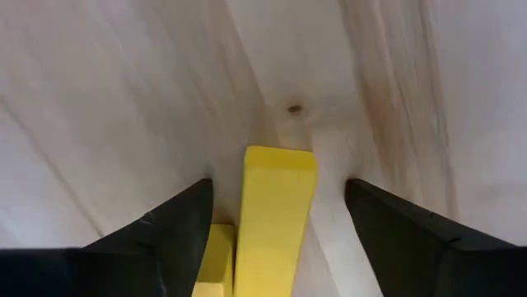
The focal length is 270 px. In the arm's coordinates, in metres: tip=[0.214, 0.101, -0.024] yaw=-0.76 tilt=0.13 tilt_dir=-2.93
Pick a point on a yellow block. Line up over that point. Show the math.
Yellow block: at (281, 169)
Where the gripper would land: (288, 193)
Offset right in the picture: about -0.004 m
Offset up in the picture: about 0.026 m
Picture right, in the arm's axes = (cos(yaw), sin(yaw)) = (cos(-0.76), sin(-0.76)) = (0.725, -0.689)
Picture up, in the arm's axes = (-sin(yaw), cos(yaw)) = (0.689, 0.725)
Move = offset right * picture right + offset up * picture up = -0.004 * (0.725, -0.689) + 0.026 * (0.689, 0.725) = (0.015, 0.022) m
New position = tip + move = (0.214, 0.101) + (0.015, 0.022) = (0.229, 0.123) m
Distance to move = sqrt(0.015^2 + 0.022^2) = 0.027 m
Lined up before the move (within 0.02 m)? 0.027 >= 0.02, so no
